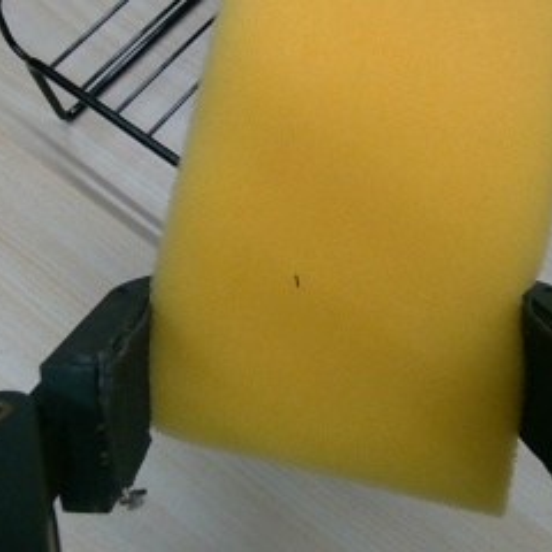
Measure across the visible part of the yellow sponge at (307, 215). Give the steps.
Physical span ≈ 6.7 cm
Opposite edges: (176, 193), (541, 256)
Span in pixels = sqrt((541 - 176)^2 + (256 - 193)^2) = 370 px
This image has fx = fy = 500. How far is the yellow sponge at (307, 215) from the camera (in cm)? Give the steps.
Depth = focal length * physical span / span in pixels = 500 * 6.7 / 370 = 9.1 cm
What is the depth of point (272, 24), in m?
0.087
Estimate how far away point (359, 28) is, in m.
0.087
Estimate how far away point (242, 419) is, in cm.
9.0
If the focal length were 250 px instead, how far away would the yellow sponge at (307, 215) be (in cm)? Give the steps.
Depth = focal length * physical span / span in pixels = 250 * 6.7 / 370 = 4.5 cm
